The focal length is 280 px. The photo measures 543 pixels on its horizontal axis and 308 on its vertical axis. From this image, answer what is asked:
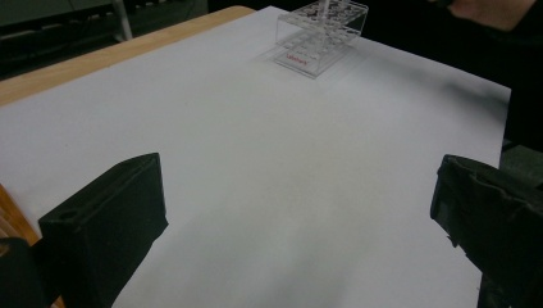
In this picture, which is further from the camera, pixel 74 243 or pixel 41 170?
pixel 41 170

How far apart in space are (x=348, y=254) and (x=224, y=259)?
0.102m

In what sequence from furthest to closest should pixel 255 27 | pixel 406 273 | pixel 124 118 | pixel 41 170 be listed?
pixel 255 27, pixel 124 118, pixel 41 170, pixel 406 273

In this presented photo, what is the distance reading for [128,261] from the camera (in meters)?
0.070

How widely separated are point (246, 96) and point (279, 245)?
0.711ft

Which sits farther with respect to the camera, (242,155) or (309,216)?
(242,155)

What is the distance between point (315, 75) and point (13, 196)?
384 millimetres

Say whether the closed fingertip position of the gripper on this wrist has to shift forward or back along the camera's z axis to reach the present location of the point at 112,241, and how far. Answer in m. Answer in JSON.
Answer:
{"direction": "back", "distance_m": 0.050}

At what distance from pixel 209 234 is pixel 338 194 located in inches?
5.05

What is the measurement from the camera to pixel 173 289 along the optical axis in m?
0.200

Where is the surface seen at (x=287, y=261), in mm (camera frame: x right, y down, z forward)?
(13, 85, 222)

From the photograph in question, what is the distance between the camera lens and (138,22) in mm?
1967

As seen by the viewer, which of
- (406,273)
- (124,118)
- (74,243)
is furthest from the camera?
(124,118)

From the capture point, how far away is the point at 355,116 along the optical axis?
1.209 feet

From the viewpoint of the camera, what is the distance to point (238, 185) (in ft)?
0.891

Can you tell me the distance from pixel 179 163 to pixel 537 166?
171.2 centimetres

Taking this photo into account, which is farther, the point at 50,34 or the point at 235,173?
the point at 50,34

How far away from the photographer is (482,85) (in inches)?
18.10

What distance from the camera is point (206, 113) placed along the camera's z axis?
0.346m

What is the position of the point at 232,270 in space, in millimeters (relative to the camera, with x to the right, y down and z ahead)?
(-30, 89, 213)

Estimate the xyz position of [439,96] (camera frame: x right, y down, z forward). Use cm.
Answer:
(25.7, -8.8, 42.2)

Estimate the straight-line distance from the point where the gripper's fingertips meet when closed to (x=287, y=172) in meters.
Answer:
0.176

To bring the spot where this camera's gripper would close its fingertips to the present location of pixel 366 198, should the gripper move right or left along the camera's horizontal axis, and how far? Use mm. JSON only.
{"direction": "right", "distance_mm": 84}

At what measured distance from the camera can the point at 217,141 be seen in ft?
1.026

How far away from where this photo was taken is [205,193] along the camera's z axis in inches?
10.31

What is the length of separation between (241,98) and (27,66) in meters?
1.700

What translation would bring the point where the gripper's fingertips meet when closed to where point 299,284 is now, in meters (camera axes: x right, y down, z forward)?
(0.011, 0.091, 0.096)
